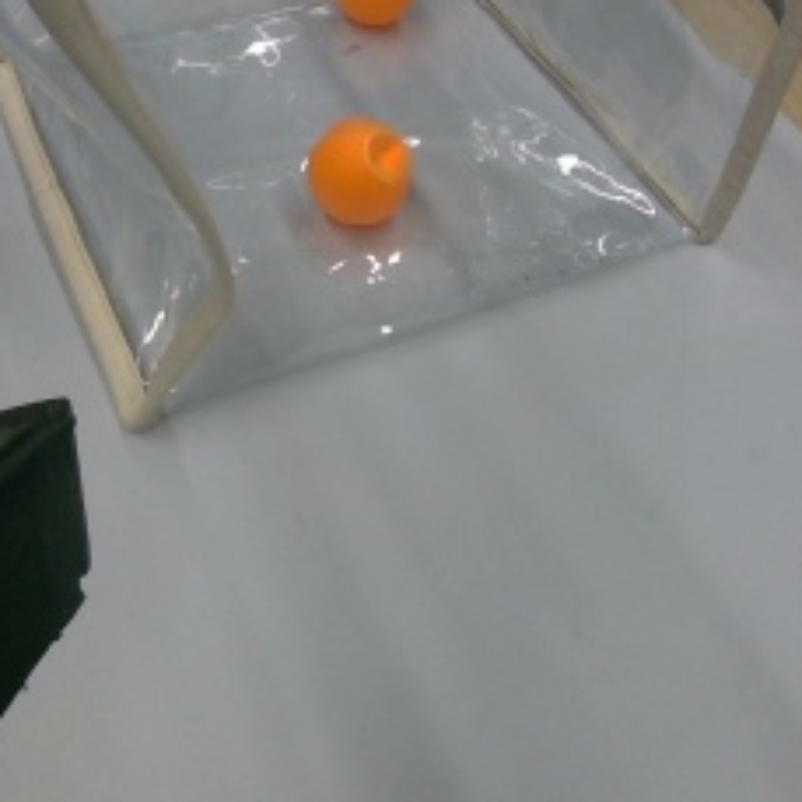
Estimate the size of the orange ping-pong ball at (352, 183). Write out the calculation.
Real size ≈ 4.0 cm
Edges: (335, 219), (382, 125)
Apparent size = sqrt((382 - 335)^2 + (219 - 125)^2) = 105 px
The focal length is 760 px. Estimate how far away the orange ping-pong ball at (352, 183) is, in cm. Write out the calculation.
Distance from the camera = focal length * real size / apparent size = 760 * 4.0 / 105 = 29.0 cm
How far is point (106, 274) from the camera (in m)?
0.280
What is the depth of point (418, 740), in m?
0.208
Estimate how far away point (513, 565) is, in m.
0.237
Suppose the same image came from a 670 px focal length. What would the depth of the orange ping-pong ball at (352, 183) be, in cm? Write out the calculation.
Distance from the camera = focal length * real size / apparent size = 670 * 4.0 / 105 = 25.5 cm
